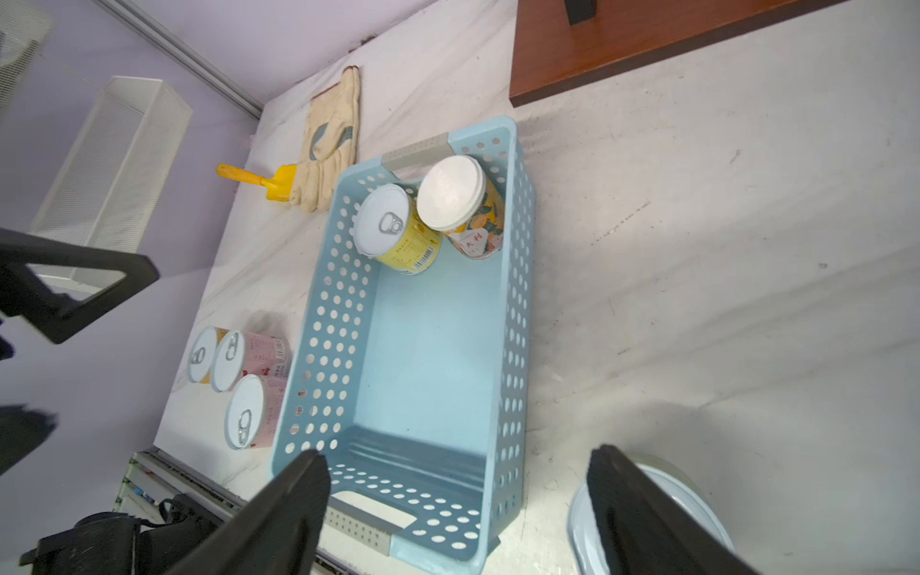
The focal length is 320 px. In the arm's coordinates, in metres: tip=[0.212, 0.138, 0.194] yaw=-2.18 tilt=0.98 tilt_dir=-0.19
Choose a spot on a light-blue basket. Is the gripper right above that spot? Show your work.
Light-blue basket: at (407, 396)
Spot straight below the gripper: (583, 442)
Gap right in the picture ~ -0.164 m
Gap up in the picture ~ 0.036 m
Picture right, in the arm's axes = (cos(yaw), sin(yaw)) = (cos(-2.18), sin(-2.18)) = (-0.572, -0.820)
Picture up, in the arm's axes = (-sin(yaw), cos(yaw)) = (0.820, -0.572)
Move = gap right * picture right + gap up * picture up = -0.164 * (-0.572, -0.820) + 0.036 * (0.820, -0.572) = (0.123, 0.114) m
Goal = tip + move = (0.212, 0.138) + (0.123, 0.114) = (0.335, 0.252) m
Length of the move = sqrt(0.123**2 + 0.114**2) = 0.168 m
Lined up (within 0.02 m)? 0.168 >= 0.02, so no
